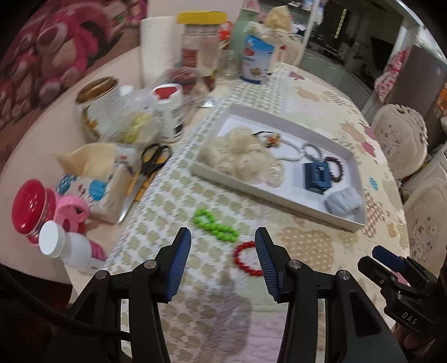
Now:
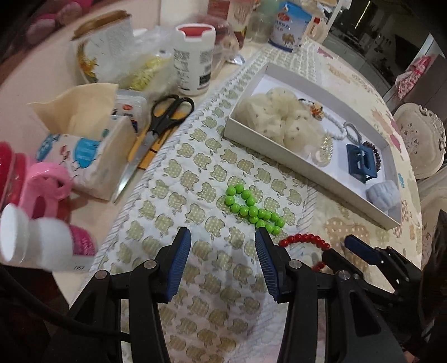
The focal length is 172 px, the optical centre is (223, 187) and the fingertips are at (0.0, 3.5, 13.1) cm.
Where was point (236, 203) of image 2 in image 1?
[202, 221]
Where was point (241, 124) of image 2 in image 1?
[202, 165]
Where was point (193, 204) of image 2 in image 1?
[172, 223]
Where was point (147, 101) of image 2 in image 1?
[138, 150]
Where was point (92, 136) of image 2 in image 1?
[101, 179]
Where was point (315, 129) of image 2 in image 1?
[264, 159]
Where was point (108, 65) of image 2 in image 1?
[106, 124]
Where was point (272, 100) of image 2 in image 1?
[229, 141]
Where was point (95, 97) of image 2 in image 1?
[102, 152]
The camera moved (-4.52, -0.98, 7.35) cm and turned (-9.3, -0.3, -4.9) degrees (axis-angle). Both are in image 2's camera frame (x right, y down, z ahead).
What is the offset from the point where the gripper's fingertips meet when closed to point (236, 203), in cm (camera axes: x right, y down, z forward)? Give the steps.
Match in image 1: (202, 221)
Lens distortion: small
Corrected for the turn = (202, 221) rotated by (9.3, 0.3, 4.9) degrees = (202, 191)
Parallax in x = 202 − 236 = -34 px
Pixels from centre = 202 − 223 = -21 px
Depth = (focal length × move right − pixels from centre × move ahead) / parallax = (172 × (-4.52) − (-21) × 7.35) / (-34) = (-777.44 − (-154.35)) / (-34) = -623.09 / (-34) = 18.3 cm
Right of the camera = (x − centre x) × depth / focal length = (236 − 223) × 18.3 / 172 = 1.4 cm
Down from the camera = (y − centre y) × depth / focal length = (203 − 187) × 18.3 / 172 = 1.7 cm
From the fingertips = (right, down, depth) − fingertips = (1.4, 1.7, 18.3) − (0.0, 3.5, 13.1) = (1.4, -1.8, 5.2) cm
Between the fingers? no
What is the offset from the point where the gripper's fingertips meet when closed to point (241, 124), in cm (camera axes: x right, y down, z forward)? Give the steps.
Match in image 1: (202, 165)
Lens distortion: small
Corrected for the turn = (202, 165) rotated by (9.3, 0.3, 4.9) degrees = (205, 134)
Parallax in x = 205 − 241 = -36 px
Pixels from centre = 205 − 223 = -18 px
Depth = (focal length × move right − pixels from centre × move ahead) / parallax = (172 × (-4.52) − (-18) × 7.35) / (-36) = (-777.44 − (-132.3)) / (-36) = -645.14 / (-36) = 17.9 cm
Right of the camera ≈ 2.0 cm
Down from the camera ≈ -6.9 cm
From the fingertips = (right, down, depth) − fingertips = (2.0, -6.9, 17.9) − (0.0, 3.5, 13.1) = (2.0, -10.4, 4.8) cm
Between the fingers? no
